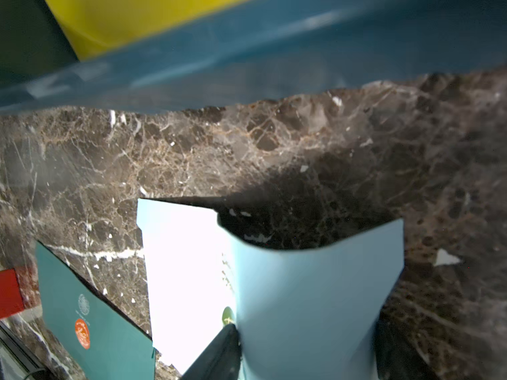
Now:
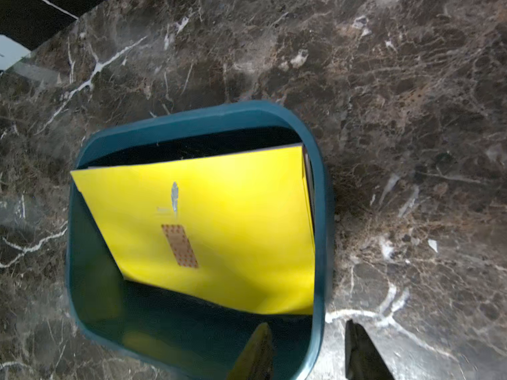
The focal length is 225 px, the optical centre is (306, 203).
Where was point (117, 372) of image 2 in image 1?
[98, 207]
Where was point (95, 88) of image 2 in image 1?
out of view
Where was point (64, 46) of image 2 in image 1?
out of view
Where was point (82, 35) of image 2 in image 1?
out of view
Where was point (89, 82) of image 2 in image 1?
out of view
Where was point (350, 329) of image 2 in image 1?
on the gripper
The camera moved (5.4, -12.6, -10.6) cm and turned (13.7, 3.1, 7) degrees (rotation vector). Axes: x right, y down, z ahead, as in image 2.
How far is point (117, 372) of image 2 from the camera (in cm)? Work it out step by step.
Same point in image 1: (98, 207)
Lens distortion: small, but non-square pixels can throw off triangulation
Estimated depth ~ 27.6 cm
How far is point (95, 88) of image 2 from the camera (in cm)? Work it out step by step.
Same point in image 1: out of view, so can't triangulate
Estimated depth ~ 31.1 cm
